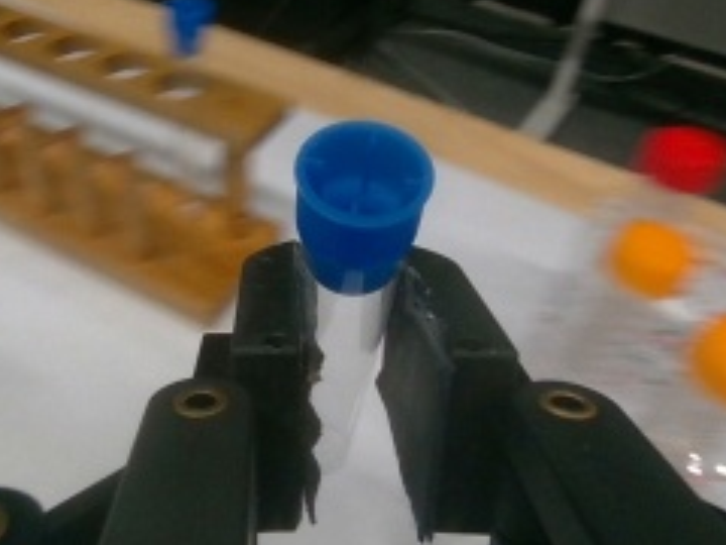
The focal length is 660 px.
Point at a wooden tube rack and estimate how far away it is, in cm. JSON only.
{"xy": [167, 237], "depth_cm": 31.6}
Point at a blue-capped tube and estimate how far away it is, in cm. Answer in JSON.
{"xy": [364, 168], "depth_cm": 7.1}
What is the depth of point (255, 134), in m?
0.261
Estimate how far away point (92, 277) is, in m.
0.316
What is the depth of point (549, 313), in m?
0.317
